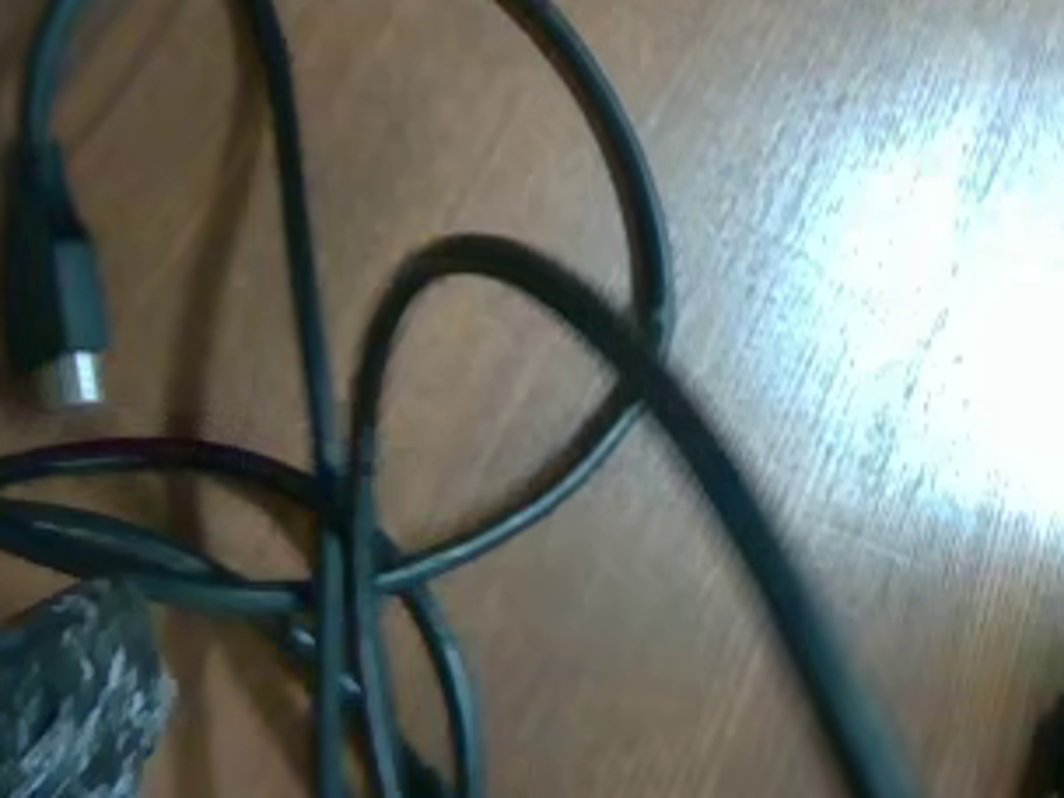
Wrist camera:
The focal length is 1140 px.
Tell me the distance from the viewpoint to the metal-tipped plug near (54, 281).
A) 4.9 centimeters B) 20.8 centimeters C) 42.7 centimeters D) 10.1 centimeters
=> B)
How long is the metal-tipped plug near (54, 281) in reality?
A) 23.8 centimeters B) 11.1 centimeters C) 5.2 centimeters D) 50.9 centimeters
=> C)
